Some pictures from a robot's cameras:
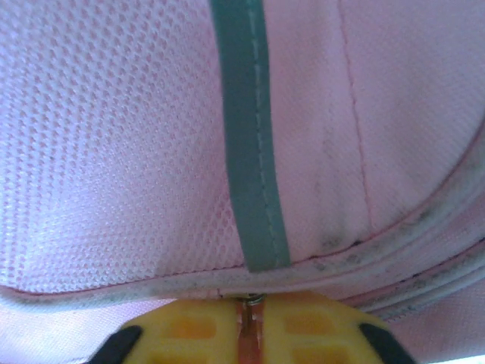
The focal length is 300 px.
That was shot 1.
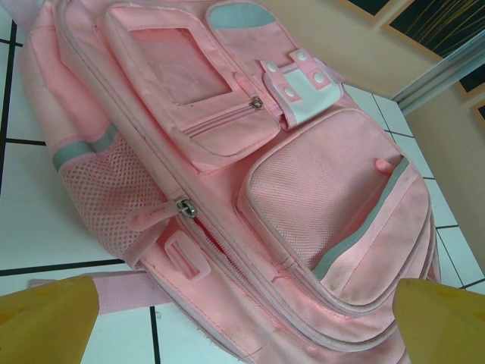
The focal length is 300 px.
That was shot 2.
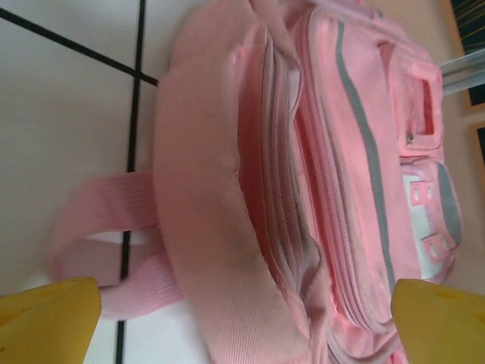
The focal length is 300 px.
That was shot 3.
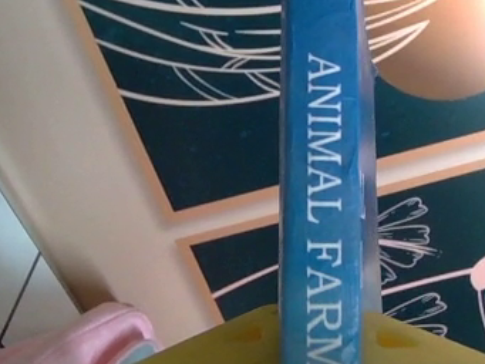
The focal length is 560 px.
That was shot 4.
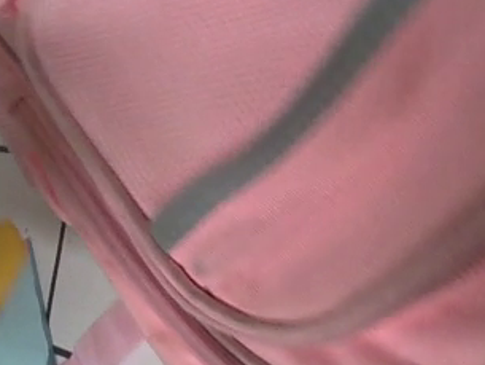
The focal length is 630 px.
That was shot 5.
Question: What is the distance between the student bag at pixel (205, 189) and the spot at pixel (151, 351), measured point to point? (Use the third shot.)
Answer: Approximately 7.5 cm

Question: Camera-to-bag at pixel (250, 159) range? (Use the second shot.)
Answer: Approximately 24.0 cm

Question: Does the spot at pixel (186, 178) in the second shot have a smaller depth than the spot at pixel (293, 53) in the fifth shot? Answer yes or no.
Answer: No

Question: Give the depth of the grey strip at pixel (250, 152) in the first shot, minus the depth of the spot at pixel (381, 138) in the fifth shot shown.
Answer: -7.0 cm

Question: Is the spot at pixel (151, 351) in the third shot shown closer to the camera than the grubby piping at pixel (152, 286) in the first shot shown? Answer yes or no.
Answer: No

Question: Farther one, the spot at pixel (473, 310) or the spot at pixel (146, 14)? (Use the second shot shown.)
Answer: The spot at pixel (146, 14)

